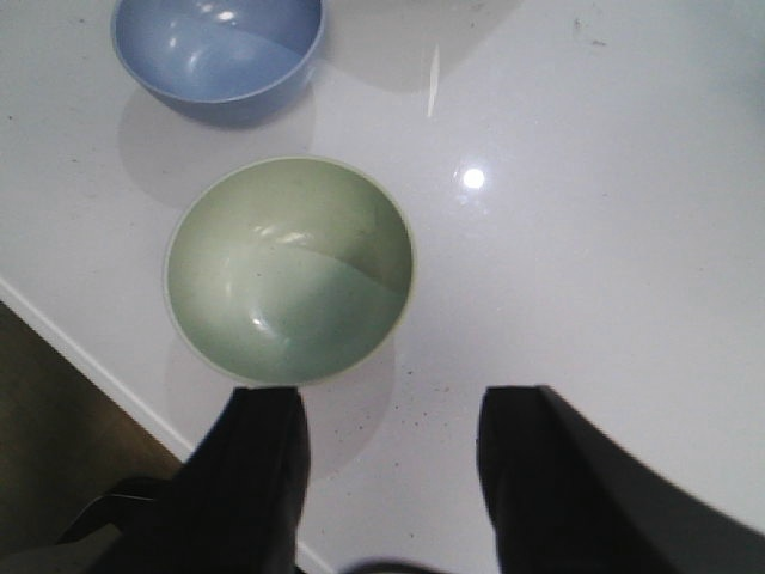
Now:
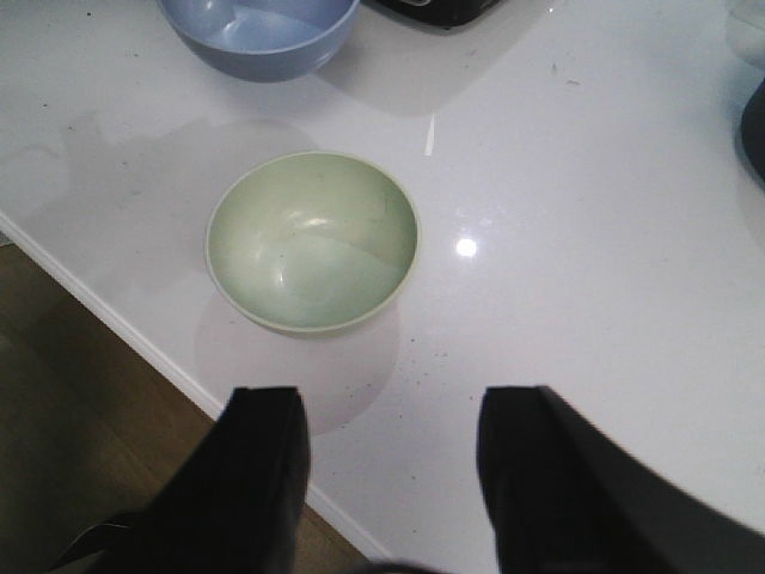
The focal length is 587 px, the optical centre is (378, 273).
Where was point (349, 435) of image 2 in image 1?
[339, 487]
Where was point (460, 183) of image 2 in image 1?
[465, 175]
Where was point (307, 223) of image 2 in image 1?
[287, 235]
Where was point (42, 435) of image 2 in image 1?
[44, 402]
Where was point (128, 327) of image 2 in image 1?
[87, 361]
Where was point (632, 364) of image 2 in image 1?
[663, 395]
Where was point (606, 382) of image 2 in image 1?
[632, 417]
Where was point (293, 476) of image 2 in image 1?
on the gripper
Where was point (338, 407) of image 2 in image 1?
[327, 453]
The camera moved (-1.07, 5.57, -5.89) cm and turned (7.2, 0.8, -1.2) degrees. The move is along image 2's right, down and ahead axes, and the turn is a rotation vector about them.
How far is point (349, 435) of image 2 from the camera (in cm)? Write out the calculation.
Same point in image 1: (339, 487)
Lens distortion: small
With the camera's turn undone = (339, 487) rotated by (-7.2, -0.8, 1.2) degrees = (323, 574)
Disparity in y = 574 - 435 = 139 px
Pixels from centre = 574 - 273 = 301 px
Depth = (focal length * move down - pixels from centre * move ahead) / disparity = (587 * 5.57 - 301 * (-5.89)) / 139 = (3269.59 - (-1772.89)) / 139 = 5042.48 / 139 = 36.3 cm
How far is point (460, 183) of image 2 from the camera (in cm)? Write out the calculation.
Same point in image 1: (465, 175)
Lens distortion: small
With the camera's turn undone = (465, 175) rotated by (-7.2, -0.8, 1.2) degrees = (457, 251)
Disparity in y = 251 - 183 = 68 px
Pixels from centre = 251 - 273 = -22 px
Depth = (focal length * move down - pixels from centre * move ahead) / disparity = (587 * 5.57 - (-22) * (-5.89)) / 68 = (3269.59 - 129.58) / 68 = 3140.01 / 68 = 46.2 cm
